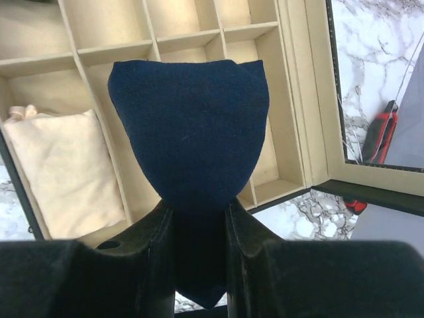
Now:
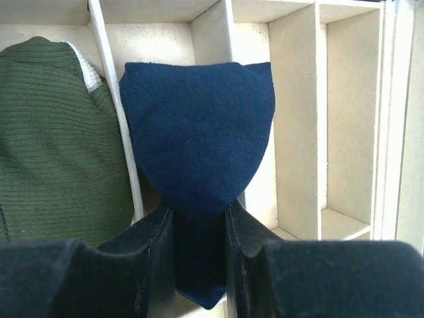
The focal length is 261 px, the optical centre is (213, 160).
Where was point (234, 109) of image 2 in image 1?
moved
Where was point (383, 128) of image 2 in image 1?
out of view
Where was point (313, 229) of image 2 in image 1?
[214, 11]
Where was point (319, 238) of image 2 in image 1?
[219, 15]
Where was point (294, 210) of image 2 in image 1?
[205, 10]
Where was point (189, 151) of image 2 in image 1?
moved
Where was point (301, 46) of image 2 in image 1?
out of view
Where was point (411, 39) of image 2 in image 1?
out of view
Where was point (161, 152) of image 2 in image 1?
moved
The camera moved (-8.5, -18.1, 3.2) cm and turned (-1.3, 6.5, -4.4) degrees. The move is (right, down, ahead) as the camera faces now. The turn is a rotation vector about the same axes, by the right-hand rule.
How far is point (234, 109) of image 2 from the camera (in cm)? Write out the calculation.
In image 1: it moved, so can't triangulate
Depth ≈ 10.9 cm
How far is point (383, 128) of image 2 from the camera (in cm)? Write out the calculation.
In image 1: out of view, so can't triangulate
Depth ≈ 18.9 cm
